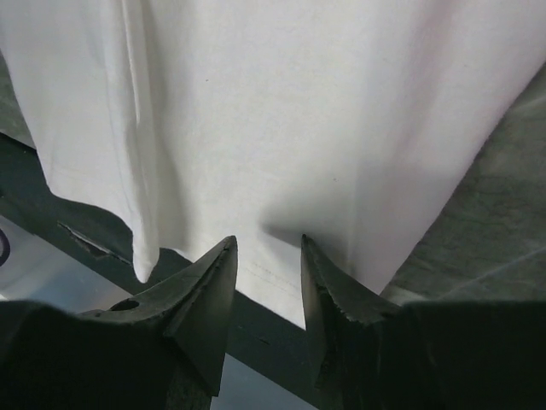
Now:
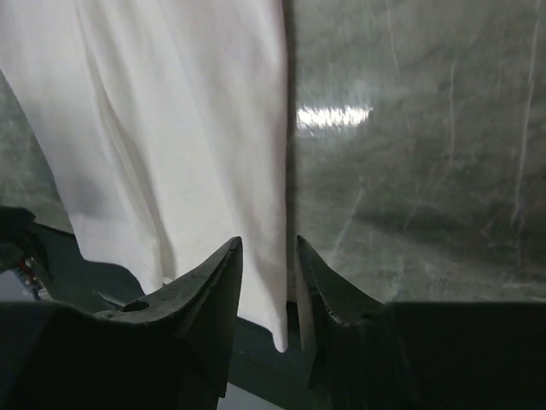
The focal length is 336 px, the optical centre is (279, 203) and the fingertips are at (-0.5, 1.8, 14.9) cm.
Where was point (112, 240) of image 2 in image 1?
[98, 180]
